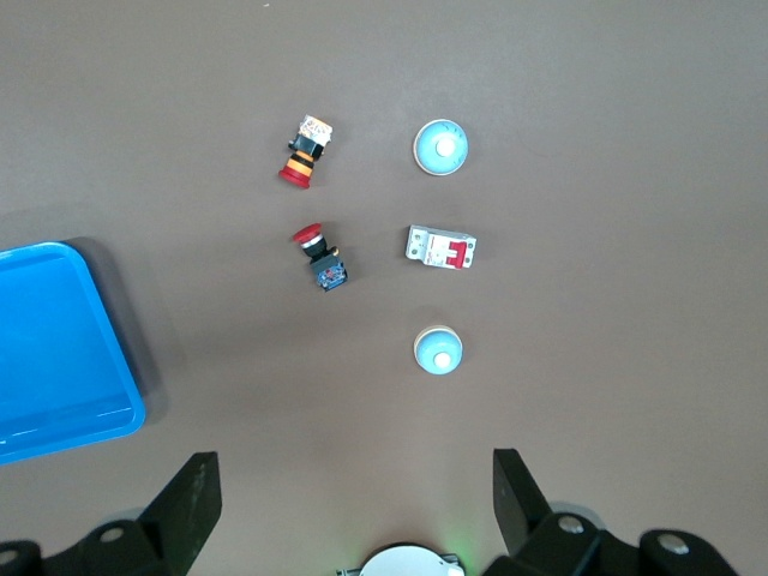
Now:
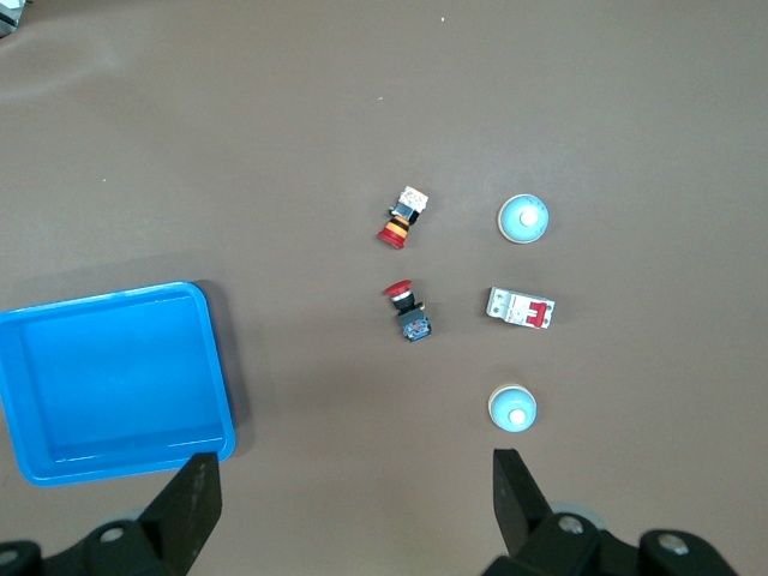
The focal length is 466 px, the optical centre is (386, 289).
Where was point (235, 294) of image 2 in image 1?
[121, 251]
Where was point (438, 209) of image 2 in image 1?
[346, 140]
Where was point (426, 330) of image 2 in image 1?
[342, 277]
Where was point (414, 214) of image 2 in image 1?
[318, 148]
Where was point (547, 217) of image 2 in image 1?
[467, 145]
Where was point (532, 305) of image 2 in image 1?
[451, 245]
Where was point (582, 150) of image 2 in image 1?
[503, 66]
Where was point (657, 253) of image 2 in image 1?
[581, 180]
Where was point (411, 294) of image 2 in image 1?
[322, 239]
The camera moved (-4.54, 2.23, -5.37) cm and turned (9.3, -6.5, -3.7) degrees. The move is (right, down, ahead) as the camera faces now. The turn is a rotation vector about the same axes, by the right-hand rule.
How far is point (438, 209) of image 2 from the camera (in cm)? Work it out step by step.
Match in image 1: (346, 140)
Lens distortion: small
Without the rotation = (346, 140) rotated by (-9.3, 6.5, 3.7) degrees = (406, 220)
Shift in x = 406 − 438 = -32 px
Pixels from centre = 406 − 386 = 20 px
Depth = (focal length × move right − pixels from centre × move ahead) / shift = (466 × (-4.54) − 20 × (-5.37)) / (-32) = (-2115.64 − (-107.4)) / (-32) = -2008.24 / (-32) = 62.8 cm
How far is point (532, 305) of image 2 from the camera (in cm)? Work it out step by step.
Match in image 1: (451, 245)
Lens distortion: small
Without the rotation = (451, 245) rotated by (-9.3, 6.5, 3.7) degrees = (506, 327)
Shift in x = 506 − 532 = -26 px
Pixels from centre = 506 − 386 = 120 px
Depth = (focal length × move right − pixels from centre × move ahead) / shift = (466 × (-4.54) − 120 × (-5.37)) / (-26) = (-2115.64 − (-644.4)) / (-26) = -1471.24 / (-26) = 56.6 cm
